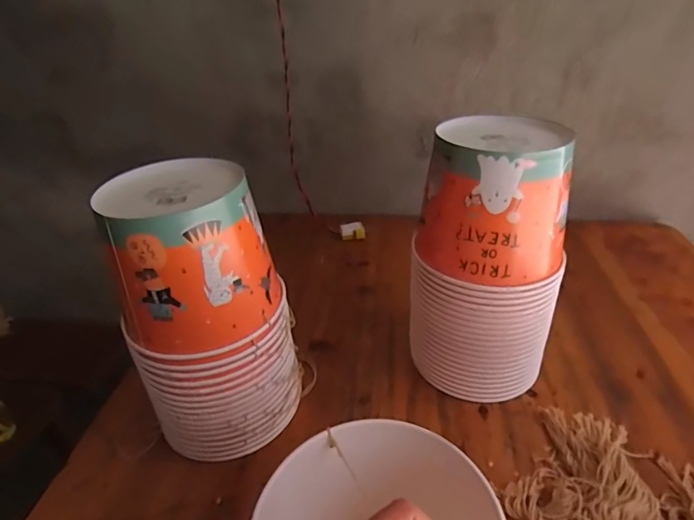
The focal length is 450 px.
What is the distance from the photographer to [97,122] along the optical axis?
42.04 inches

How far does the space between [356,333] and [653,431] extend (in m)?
0.35

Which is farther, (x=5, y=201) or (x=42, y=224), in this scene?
(x=42, y=224)

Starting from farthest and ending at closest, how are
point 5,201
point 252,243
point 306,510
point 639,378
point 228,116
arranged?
point 5,201 > point 228,116 > point 639,378 > point 252,243 > point 306,510

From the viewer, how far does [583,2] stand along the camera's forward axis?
70.2cm

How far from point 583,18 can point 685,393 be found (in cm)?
56.9

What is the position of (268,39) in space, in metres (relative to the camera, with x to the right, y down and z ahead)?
(-0.137, -0.384, 0.790)

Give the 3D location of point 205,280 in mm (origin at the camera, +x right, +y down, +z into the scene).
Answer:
(-119, 18, 382)

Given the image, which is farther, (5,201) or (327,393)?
(5,201)

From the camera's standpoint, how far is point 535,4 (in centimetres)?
71.2

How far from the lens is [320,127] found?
845 mm

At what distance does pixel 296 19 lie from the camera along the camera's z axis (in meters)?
0.77

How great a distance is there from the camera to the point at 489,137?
465mm

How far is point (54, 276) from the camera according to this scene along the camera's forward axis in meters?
1.41

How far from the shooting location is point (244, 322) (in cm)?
41.7

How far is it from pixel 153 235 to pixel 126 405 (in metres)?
0.27

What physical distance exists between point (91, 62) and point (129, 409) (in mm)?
776

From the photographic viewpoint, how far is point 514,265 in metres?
0.44

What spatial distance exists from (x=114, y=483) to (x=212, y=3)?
0.69 meters

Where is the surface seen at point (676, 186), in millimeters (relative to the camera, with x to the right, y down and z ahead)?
(595, -133, 817)

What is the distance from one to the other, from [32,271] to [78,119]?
599 millimetres

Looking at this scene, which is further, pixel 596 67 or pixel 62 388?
pixel 62 388

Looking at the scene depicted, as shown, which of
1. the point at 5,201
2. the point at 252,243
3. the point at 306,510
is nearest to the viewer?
the point at 306,510
